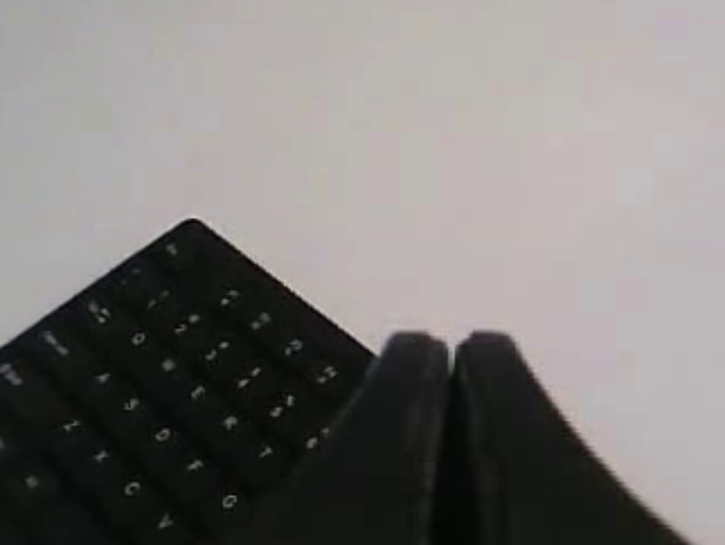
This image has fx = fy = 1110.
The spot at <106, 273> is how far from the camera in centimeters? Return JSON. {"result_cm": 48.8}
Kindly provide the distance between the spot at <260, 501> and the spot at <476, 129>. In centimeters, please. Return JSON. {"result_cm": 23.0}
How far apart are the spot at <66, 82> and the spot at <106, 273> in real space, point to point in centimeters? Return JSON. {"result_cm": 14.8}
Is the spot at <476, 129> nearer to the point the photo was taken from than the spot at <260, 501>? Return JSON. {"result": false}
